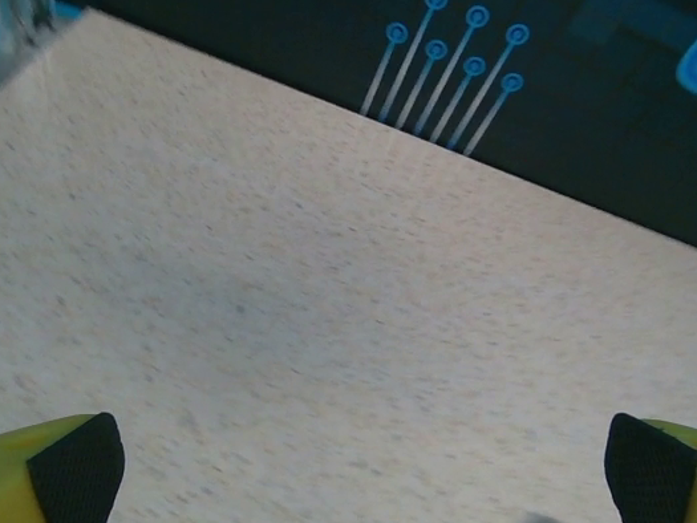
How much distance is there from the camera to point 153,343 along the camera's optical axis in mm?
304

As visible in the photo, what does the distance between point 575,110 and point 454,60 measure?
0.393ft

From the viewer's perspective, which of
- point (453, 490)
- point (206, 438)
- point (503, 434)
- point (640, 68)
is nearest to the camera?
point (206, 438)

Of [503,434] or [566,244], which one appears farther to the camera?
[566,244]

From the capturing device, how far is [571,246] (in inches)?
18.95

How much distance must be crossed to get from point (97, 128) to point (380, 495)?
32.4cm

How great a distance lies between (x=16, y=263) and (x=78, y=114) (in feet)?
0.454

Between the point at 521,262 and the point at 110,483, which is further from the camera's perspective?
the point at 521,262

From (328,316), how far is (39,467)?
28.1cm

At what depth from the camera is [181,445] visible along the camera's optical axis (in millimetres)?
277

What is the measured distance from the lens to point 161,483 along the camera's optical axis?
26.3 centimetres

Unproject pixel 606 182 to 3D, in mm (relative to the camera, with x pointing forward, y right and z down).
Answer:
(510, 258, -79)

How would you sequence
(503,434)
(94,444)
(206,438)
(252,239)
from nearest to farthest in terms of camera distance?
(94,444), (206,438), (503,434), (252,239)

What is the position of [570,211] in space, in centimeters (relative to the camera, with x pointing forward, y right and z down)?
(51.2, 22.2, -5.0)

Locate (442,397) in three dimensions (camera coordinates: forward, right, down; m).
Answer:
(0.343, 0.063, 0.090)

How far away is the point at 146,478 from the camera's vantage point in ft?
0.862

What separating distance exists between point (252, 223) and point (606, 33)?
318mm

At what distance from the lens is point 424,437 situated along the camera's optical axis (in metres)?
0.322

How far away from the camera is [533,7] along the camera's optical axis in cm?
40.1

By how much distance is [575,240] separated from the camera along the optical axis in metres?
0.487

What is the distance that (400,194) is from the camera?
44.7 cm

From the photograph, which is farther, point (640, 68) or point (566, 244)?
point (566, 244)

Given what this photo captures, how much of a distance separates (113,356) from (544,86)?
1.315 ft
